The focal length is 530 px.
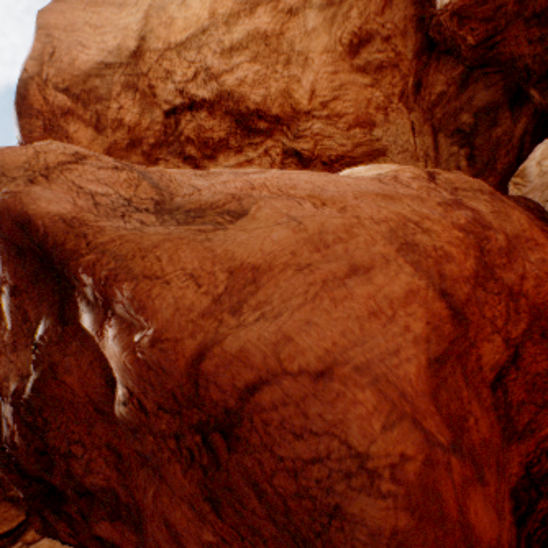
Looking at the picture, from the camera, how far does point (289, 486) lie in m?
3.93

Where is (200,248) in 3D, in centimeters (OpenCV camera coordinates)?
(-71, -24, 510)

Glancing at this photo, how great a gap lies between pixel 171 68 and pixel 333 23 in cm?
582

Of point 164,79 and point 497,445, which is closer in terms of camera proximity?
point 497,445

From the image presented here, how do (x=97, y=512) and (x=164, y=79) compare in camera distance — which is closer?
(x=97, y=512)

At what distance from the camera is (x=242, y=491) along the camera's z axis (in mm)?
4264

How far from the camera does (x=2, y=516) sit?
1288 cm

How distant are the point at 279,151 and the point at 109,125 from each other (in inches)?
251

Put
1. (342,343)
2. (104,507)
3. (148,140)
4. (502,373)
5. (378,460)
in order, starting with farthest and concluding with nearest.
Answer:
1. (148,140)
2. (104,507)
3. (502,373)
4. (342,343)
5. (378,460)

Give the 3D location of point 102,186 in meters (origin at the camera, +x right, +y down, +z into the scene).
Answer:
(-2.14, -1.08, 6.55)

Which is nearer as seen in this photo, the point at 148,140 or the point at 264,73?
the point at 264,73

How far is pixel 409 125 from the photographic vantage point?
18.9 m

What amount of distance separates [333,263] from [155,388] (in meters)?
2.03

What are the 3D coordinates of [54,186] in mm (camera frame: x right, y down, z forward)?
(-2575, -1017, 6171)

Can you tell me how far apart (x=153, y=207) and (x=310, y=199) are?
1961 millimetres

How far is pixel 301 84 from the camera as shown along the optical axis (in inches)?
724

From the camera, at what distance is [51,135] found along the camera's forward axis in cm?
1942

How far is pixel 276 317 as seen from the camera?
436 centimetres

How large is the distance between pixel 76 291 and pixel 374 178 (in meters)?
4.65

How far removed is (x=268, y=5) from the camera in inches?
735

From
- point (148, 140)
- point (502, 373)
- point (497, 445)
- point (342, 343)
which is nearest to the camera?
point (342, 343)

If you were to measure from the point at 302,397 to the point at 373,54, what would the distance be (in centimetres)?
1747

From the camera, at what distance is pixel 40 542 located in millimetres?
12636
